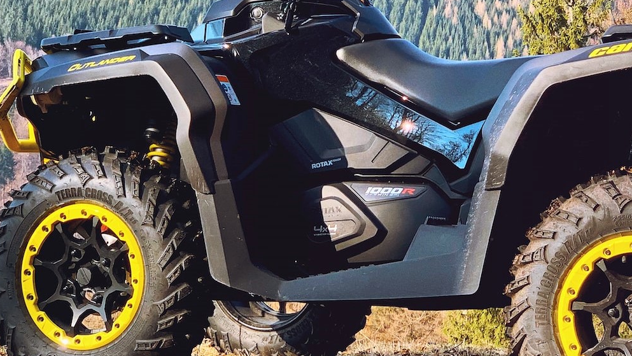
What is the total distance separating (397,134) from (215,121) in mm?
856

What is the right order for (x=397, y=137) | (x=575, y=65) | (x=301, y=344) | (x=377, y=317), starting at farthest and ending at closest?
(x=377, y=317)
(x=301, y=344)
(x=397, y=137)
(x=575, y=65)

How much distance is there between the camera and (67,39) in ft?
18.1

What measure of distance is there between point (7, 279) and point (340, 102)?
1.86m

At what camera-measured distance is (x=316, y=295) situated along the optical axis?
4.67 m

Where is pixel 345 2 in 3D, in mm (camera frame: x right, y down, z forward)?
(149, -894, 5306)

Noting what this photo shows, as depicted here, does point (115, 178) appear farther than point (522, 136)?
Yes

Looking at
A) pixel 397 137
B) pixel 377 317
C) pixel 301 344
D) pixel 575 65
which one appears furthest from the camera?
pixel 377 317

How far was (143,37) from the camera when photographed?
5.34m

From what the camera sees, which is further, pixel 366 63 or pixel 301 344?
pixel 301 344

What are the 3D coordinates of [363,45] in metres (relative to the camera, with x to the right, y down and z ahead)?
(0.24, -0.65, 5.12)

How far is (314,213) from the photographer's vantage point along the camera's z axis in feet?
16.6

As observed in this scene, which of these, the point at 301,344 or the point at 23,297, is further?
the point at 301,344

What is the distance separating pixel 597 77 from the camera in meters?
4.00

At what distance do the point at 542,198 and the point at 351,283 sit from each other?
909mm

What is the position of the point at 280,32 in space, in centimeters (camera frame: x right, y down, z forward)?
(-18, -73, 526)

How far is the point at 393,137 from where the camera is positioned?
489 cm

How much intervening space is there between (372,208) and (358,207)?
0.23 ft

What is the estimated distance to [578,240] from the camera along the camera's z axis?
3.84m

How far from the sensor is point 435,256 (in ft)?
14.3

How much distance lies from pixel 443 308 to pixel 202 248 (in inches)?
48.3

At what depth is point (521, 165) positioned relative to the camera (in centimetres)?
425

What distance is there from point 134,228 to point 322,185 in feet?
2.99
